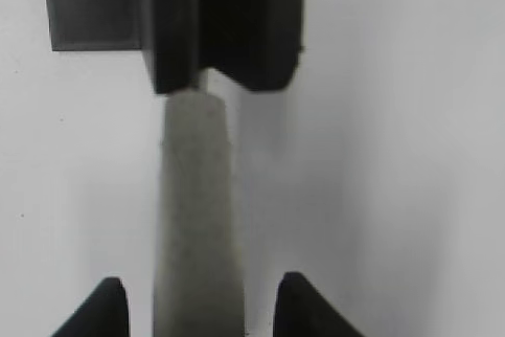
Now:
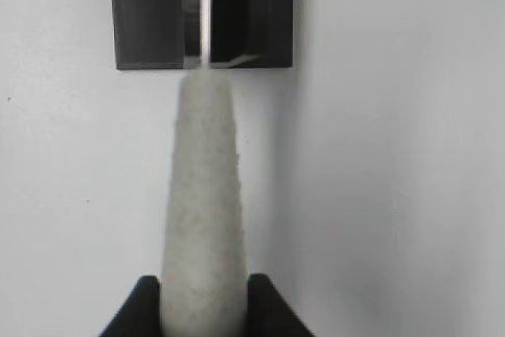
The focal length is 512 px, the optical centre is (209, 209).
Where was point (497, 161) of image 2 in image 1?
[502, 160]
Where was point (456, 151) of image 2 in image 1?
[459, 149]
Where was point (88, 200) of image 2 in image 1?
[23, 213]
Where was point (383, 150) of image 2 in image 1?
[378, 148]
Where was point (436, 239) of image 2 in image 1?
[430, 245]
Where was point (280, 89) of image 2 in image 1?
hidden
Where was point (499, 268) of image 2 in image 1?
[493, 274]
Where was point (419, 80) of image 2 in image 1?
[425, 66]
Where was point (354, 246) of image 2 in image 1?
[341, 256]
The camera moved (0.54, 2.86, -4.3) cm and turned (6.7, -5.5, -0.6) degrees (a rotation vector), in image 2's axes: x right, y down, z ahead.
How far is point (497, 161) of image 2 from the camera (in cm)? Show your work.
Same point in image 1: (502, 160)
Lens distortion: small
Corrected for the turn = (502, 160) rotated by (-6.7, 5.5, 0.6) degrees = (570, 222)
Disparity in x = 570 - 497 = 73 px
Pixels from centre = 570 - 209 = 361 px
Depth = (focal length × move right - pixels from centre × move ahead) / disparity = (512 × 0.54 - 361 × (-4.3)) / 73 = (276.48 - (-1552.3)) / 73 = 1828.78 / 73 = 25.1 cm
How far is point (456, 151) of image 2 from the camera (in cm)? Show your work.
Same point in image 1: (459, 149)
Lens distortion: small
Corrected for the turn = (459, 149) rotated by (-6.7, 5.5, 0.6) degrees = (521, 211)
Disparity in x = 521 - 456 = 65 px
Pixels from centre = 521 - 209 = 312 px
Depth = (focal length × move right - pixels from centre × move ahead) / disparity = (512 × 0.54 - 312 × (-4.3)) / 65 = (276.48 - (-1341.6)) / 65 = 1618.08 / 65 = 24.9 cm
